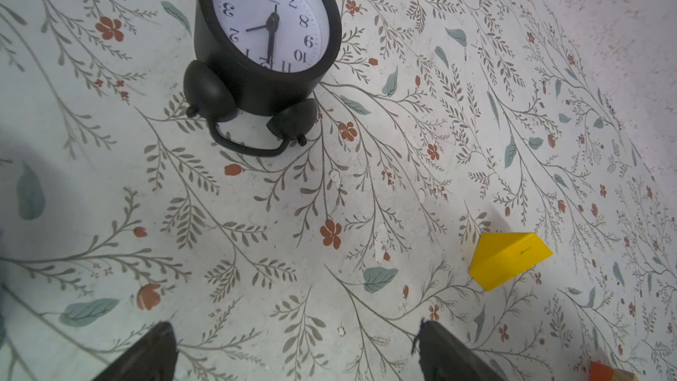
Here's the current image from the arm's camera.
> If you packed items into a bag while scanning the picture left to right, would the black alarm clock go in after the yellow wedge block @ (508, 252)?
no
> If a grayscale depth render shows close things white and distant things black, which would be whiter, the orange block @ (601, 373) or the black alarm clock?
the black alarm clock
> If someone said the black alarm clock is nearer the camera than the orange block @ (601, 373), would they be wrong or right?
right
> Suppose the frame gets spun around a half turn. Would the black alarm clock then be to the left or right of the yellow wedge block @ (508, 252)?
right
